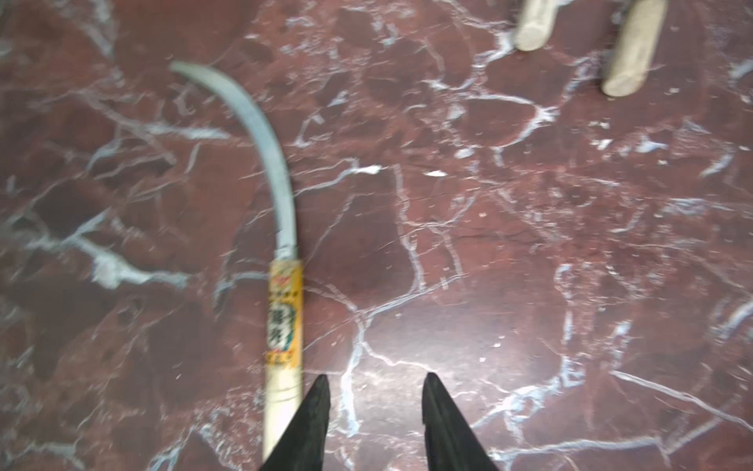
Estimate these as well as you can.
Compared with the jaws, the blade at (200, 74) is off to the left.
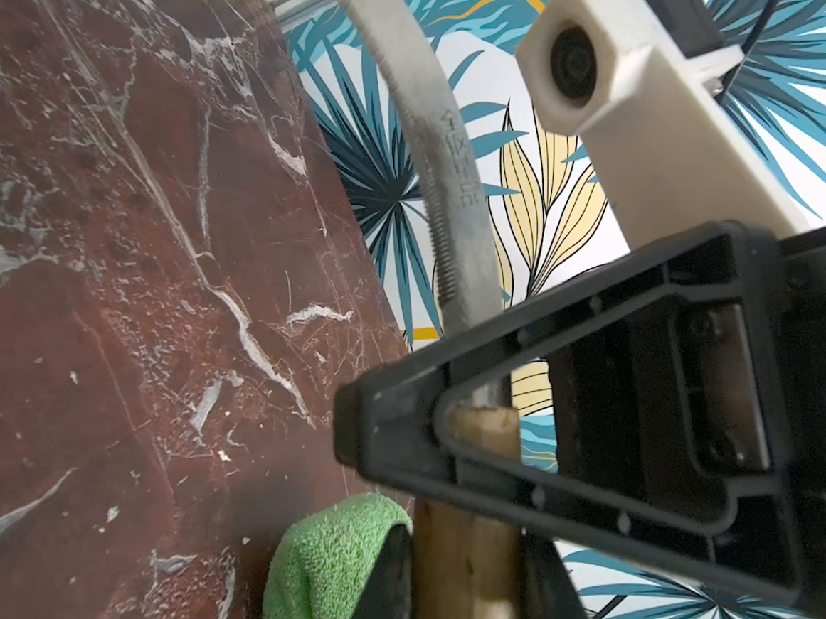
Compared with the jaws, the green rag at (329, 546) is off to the left.
